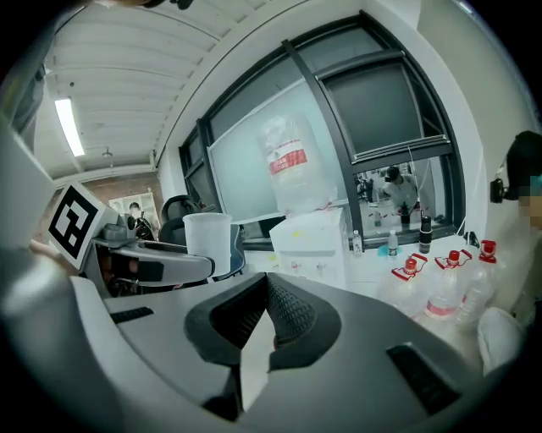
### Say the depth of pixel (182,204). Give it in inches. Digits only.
24.9

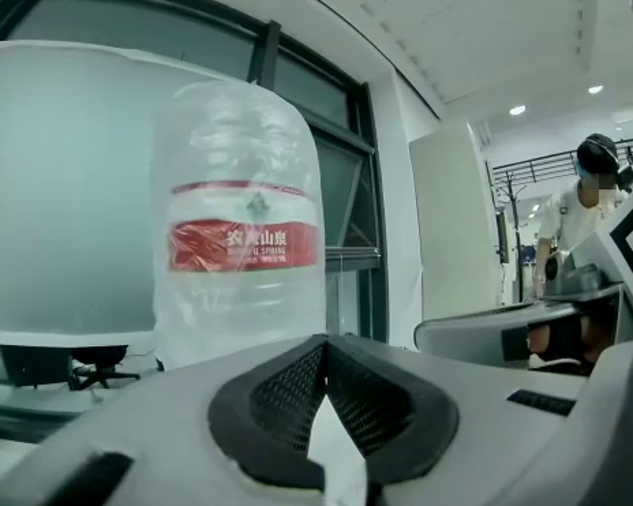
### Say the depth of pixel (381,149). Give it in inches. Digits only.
54.2

